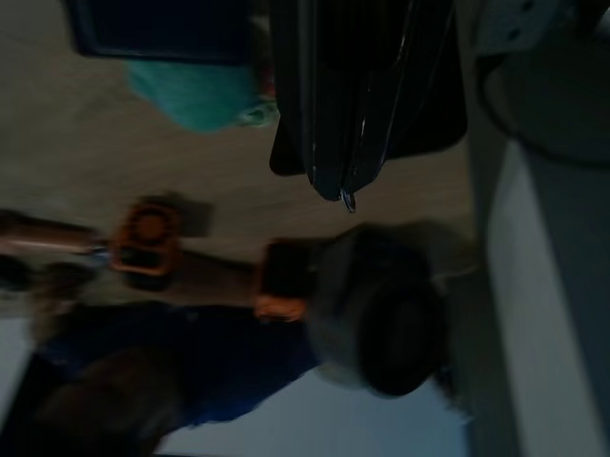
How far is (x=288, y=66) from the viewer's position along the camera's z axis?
0.07 m

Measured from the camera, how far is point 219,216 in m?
0.45

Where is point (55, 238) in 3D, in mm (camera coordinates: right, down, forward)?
(-348, 5, 519)

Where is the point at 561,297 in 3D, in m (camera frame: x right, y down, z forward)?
(0.222, 0.055, 0.328)

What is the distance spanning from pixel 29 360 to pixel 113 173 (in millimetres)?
706

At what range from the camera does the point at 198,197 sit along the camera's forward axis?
419mm

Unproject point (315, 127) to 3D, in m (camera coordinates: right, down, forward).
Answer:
(0.002, -0.021, 0.076)

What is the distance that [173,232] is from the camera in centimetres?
43.9

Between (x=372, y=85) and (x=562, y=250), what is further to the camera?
(x=562, y=250)

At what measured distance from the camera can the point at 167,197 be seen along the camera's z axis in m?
0.42

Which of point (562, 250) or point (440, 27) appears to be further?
point (562, 250)

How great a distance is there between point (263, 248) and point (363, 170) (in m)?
0.44

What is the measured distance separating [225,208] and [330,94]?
380 millimetres

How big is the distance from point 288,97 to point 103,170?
376mm

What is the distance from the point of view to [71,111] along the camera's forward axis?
1.034ft

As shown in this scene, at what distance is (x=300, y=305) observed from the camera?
485 millimetres

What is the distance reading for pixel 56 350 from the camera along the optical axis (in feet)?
2.67

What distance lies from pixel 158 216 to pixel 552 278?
0.41 m

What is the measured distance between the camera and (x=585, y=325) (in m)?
0.31
